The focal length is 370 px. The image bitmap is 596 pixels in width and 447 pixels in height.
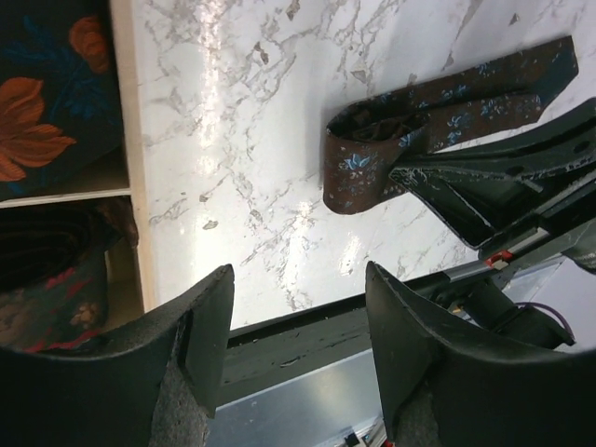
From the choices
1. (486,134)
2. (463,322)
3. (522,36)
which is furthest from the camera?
(486,134)

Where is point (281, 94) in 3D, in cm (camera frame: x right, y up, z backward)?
(-1.3, 8.1, -22.5)

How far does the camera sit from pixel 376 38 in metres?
0.230

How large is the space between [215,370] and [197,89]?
15.0 cm

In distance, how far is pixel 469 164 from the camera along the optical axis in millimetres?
224

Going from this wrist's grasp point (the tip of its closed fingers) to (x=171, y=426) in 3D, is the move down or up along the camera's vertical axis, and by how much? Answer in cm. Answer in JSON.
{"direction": "down", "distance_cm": 2.5}

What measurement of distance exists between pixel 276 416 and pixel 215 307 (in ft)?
1.655

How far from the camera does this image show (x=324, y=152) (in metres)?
0.246

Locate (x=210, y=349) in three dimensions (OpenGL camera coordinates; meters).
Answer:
(-0.028, -0.037, -0.109)

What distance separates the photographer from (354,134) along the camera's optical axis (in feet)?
0.803

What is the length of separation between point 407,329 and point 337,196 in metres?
0.175

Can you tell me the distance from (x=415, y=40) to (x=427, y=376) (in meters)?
0.236

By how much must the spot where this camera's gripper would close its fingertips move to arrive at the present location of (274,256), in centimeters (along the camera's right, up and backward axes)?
(-2.4, -0.9, -17.0)

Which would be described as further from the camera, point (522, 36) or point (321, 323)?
point (321, 323)

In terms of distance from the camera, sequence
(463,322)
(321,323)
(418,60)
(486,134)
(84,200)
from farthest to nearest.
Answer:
1. (321,323)
2. (486,134)
3. (418,60)
4. (84,200)
5. (463,322)

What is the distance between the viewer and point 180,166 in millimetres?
224

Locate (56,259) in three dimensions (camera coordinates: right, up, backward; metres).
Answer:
(-0.124, -0.017, -0.181)

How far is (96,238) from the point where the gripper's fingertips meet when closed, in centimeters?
10.8

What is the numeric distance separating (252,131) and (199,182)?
0.048 m

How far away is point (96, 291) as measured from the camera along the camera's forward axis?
0.193m

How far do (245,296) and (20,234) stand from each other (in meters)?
0.187

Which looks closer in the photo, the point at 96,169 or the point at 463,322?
the point at 463,322

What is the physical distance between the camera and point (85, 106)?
12.6cm

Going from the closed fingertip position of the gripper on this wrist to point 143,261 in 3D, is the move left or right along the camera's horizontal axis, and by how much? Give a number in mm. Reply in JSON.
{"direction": "left", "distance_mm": 83}

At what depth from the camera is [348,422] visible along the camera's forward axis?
0.749 meters

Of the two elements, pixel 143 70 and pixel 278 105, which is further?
pixel 278 105

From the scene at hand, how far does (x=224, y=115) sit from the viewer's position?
21.6 centimetres
